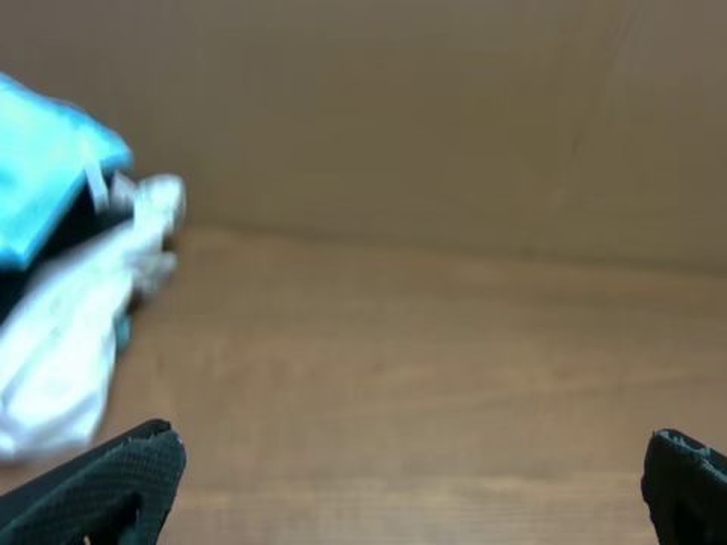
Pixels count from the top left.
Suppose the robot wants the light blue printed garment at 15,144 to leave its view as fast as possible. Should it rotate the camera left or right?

right

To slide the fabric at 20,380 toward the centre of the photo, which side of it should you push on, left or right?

left

